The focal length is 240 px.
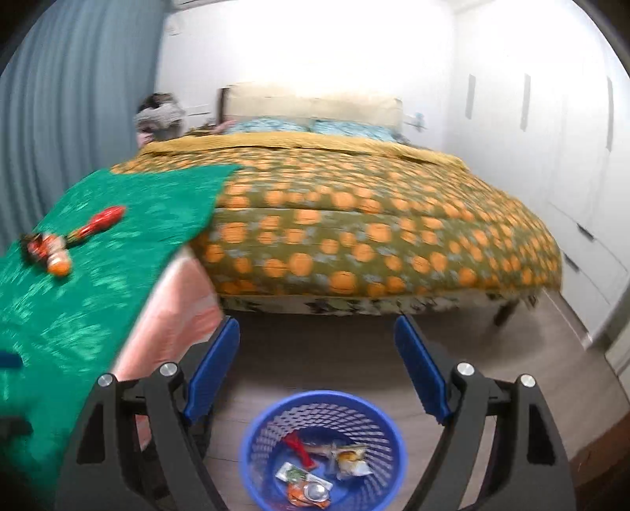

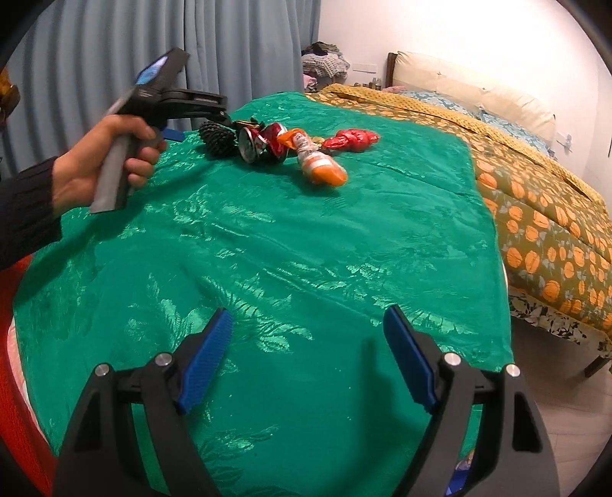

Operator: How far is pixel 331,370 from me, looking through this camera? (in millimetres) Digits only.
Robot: 113
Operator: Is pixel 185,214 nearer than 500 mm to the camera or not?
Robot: Yep.
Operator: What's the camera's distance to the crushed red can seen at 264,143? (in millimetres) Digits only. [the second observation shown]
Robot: 272
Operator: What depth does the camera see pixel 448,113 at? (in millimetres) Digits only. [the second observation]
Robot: 826
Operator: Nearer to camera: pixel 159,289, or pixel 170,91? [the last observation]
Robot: pixel 159,289
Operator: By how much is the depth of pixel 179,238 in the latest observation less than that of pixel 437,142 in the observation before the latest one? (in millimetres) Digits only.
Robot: 2034
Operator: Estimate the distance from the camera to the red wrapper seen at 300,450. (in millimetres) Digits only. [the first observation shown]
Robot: 408
